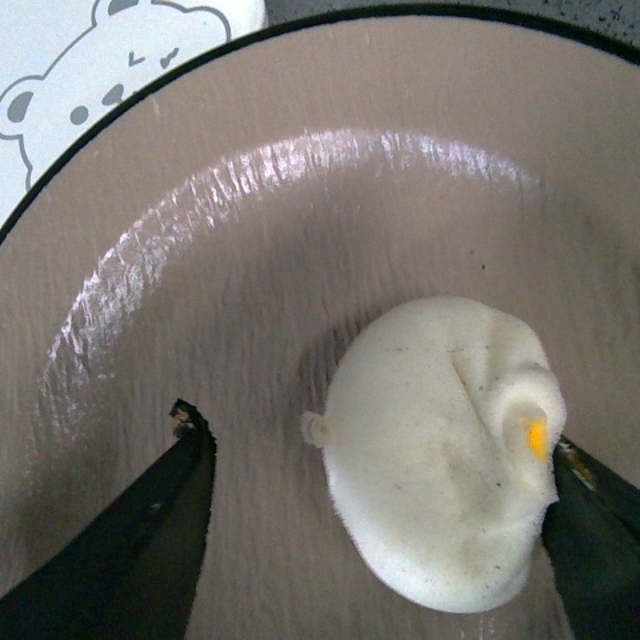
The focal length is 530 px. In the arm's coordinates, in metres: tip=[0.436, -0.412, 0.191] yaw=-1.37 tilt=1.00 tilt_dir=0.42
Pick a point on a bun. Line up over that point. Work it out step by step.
Bun: pixel (443, 455)
Where the gripper would land: (362, 439)
Error right in the picture ≈ 0.016 m
Error up in the picture ≈ -0.005 m
Picture right, in the arm's axes = (cos(yaw), sin(yaw)) = (cos(-1.37), sin(-1.37)) = (0.199, -0.980)
Picture up, in the arm's axes = (-sin(yaw), cos(yaw)) = (0.980, 0.199)
Move = error right × picture right + error up × picture up = 0.016 × (0.199, -0.980) + (-0.005) × (0.980, 0.199) = (-0.002, -0.017) m
Target = tip + move = (0.436, -0.412) + (-0.002, -0.017) = (0.434, -0.429) m
Distance to move = √((-0.002)² + (-0.017)²) = 0.017 m
Already lined up (within 0.02 m)? 0.017 < 0.02, so yes
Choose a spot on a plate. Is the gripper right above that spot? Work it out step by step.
Plate: pixel (291, 215)
Where the gripper would land: (362, 439)
Error right in the picture ≈ -0.023 m
Error up in the picture ≈ 0.069 m
Picture right, in the arm's axes = (cos(yaw), sin(yaw)) = (cos(-1.37), sin(-1.37)) = (0.199, -0.980)
Picture up, in the arm's axes = (-sin(yaw), cos(yaw)) = (0.980, 0.199)
Move = error right × picture right + error up × picture up = -0.023 × (0.199, -0.980) + 0.069 × (0.980, 0.199) = (0.063, 0.036) m
Target = tip + move = (0.436, -0.412) + (0.063, 0.036) = (0.499, -0.376) m
Distance to move = √(0.063² + 0.036²) = 0.073 m
Lined up (within 0.02 m)? 0.073 ≥ 0.02, so no
